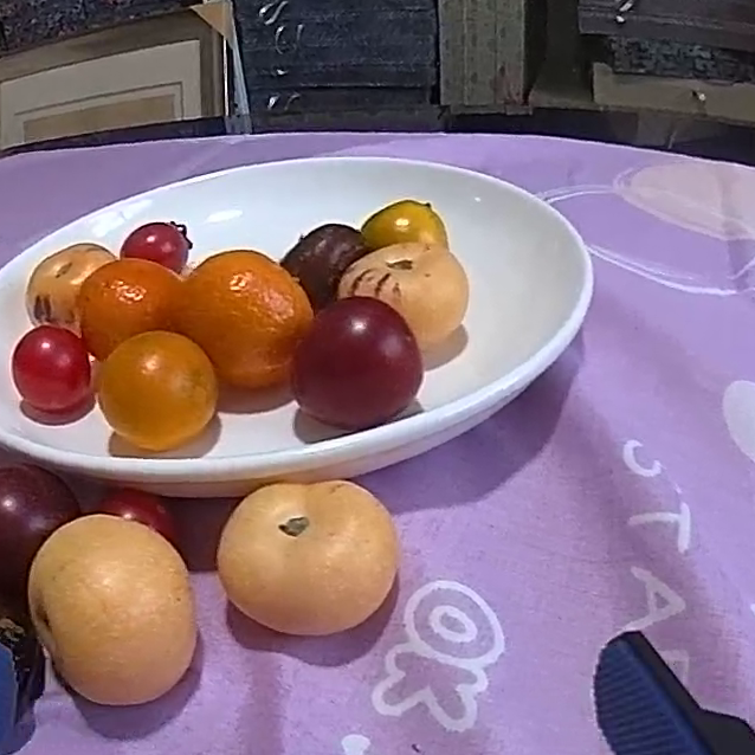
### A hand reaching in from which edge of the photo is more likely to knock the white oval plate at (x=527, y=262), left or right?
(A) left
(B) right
B

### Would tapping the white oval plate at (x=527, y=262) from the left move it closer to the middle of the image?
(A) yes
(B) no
B

